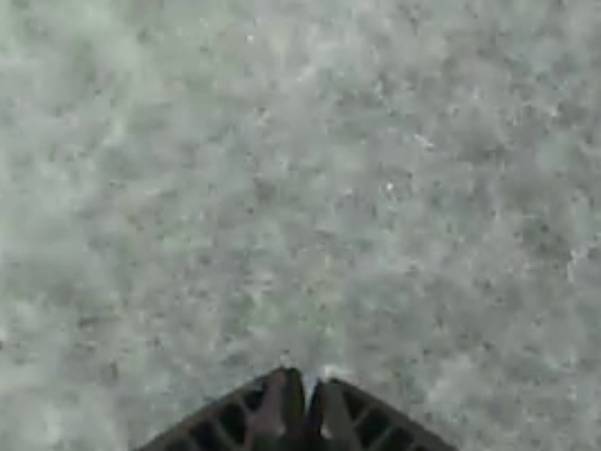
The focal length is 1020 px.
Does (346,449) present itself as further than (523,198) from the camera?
No

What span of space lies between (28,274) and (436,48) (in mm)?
68

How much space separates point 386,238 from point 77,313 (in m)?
0.045

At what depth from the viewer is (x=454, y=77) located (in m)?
0.152

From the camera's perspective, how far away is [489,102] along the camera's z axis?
0.152 metres

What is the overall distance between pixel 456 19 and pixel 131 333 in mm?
67

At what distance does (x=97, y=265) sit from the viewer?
14.4 centimetres

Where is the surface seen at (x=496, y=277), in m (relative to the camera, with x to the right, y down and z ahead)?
(0.029, 0.008, 0.149)

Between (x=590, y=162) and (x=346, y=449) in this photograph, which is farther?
(x=590, y=162)

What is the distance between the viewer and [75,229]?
14.4 cm

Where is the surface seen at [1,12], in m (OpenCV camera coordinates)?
(-0.043, -0.030, 0.148)

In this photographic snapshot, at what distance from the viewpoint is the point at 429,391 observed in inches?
5.71

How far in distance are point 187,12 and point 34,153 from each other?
0.099 feet

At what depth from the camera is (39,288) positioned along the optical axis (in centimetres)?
14.4

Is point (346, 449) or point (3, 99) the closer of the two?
point (346, 449)

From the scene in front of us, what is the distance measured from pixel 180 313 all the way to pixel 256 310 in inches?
0.42

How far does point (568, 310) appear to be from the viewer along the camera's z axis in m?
0.149

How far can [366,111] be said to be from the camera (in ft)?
0.491

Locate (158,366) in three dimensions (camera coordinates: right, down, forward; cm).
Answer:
(-2.0, 2.0, 14.2)

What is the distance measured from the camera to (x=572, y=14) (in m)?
0.155

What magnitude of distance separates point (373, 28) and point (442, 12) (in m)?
0.011
